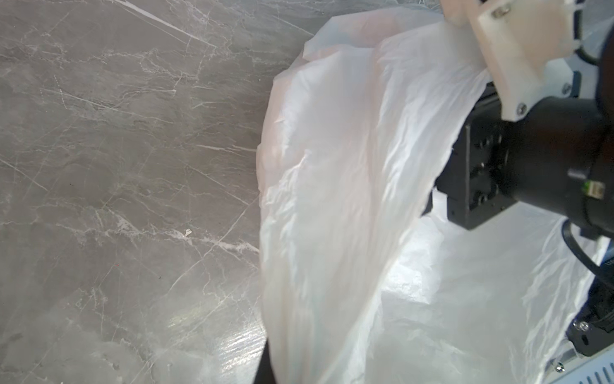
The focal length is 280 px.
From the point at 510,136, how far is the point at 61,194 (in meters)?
0.402

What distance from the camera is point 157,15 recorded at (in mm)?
312

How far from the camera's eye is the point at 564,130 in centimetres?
14.3

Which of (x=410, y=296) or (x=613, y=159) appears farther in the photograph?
(x=410, y=296)

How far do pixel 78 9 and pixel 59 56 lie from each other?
0.059m

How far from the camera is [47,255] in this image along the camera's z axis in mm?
283

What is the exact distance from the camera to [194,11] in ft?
1.045

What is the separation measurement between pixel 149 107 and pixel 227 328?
0.246 m

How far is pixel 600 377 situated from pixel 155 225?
520 millimetres

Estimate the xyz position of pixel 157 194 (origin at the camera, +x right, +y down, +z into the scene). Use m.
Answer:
(-0.168, 0.001, 0.301)

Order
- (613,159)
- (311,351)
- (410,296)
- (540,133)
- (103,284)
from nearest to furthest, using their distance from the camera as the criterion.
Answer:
(311,351) → (613,159) → (540,133) → (410,296) → (103,284)

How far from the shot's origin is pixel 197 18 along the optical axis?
318 mm

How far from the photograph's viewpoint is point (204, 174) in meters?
0.308

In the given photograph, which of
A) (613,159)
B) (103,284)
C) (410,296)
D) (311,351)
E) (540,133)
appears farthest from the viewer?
(103,284)

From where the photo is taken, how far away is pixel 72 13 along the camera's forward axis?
0.299 m

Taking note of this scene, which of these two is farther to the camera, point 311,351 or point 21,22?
point 21,22

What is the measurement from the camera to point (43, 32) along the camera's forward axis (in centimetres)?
29.4

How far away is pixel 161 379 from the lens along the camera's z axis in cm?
29.2

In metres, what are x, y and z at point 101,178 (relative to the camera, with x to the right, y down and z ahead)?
(-0.227, -0.015, 0.294)

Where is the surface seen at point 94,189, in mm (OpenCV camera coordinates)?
(-234, -3, 292)

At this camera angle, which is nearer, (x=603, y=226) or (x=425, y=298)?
(x=603, y=226)

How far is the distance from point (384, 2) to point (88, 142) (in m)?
0.392

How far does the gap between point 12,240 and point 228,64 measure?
29.2cm
